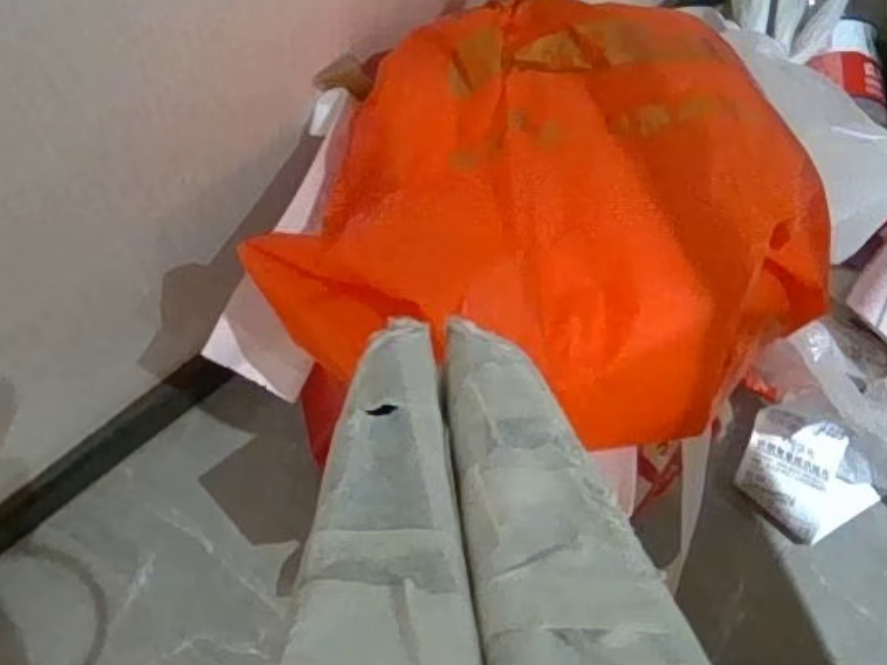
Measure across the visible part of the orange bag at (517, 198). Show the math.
True size ≈ 19.5 cm
Endpoints: (382, 63), (718, 399)
Size in the image = sqrt((718 - 382)^2 + (399 - 63)^2) = 475 px
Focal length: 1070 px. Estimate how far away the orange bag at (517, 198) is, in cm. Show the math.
Depth = focal length * true size / size in the image = 1070 * 19.5 / 475 = 43.9 cm
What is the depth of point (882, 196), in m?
0.534
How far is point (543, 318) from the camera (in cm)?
39.3
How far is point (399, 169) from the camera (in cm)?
42.5
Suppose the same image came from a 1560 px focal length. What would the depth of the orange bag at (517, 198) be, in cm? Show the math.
Depth = focal length * true size / size in the image = 1560 * 19.5 / 475 = 64.0 cm
